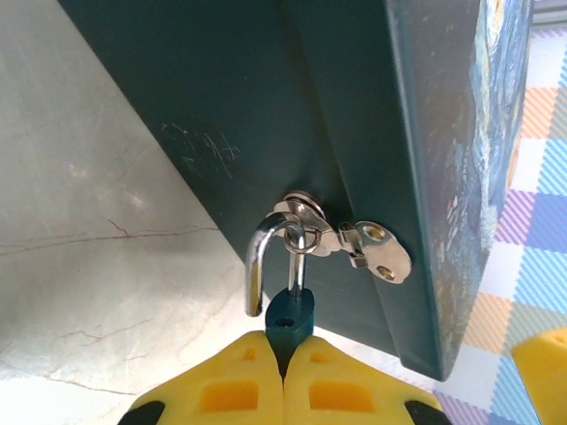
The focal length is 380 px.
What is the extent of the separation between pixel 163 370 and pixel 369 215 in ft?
0.29

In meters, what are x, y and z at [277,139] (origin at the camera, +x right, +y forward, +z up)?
(-0.001, 0.076, 0.015)

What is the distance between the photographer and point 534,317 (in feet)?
1.89

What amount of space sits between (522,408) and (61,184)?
695 millimetres

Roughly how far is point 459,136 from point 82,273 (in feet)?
0.32

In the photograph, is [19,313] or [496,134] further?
[496,134]

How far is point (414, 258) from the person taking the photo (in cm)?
8.3

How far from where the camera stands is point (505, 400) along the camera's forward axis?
575 mm

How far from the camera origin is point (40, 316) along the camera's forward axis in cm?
9.0

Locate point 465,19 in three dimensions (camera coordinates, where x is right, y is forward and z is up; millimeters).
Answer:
(34, 71, 36)

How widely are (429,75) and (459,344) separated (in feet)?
0.38

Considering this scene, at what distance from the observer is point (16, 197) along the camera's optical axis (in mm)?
82

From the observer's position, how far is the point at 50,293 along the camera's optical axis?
9.1 cm

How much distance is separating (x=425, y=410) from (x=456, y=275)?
0.06 meters

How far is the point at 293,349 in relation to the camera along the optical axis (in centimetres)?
8.3

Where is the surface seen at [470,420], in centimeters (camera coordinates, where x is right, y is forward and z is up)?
(29.7, 59.4, -33.0)

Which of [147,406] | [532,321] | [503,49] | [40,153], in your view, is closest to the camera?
[147,406]

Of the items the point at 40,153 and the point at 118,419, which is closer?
the point at 40,153

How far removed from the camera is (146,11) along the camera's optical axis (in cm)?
6.8

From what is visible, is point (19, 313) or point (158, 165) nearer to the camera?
point (19, 313)

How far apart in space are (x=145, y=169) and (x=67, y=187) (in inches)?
0.87

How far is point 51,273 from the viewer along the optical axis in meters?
0.09

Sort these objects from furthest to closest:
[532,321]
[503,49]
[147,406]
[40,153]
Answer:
[532,321] → [503,49] → [40,153] → [147,406]
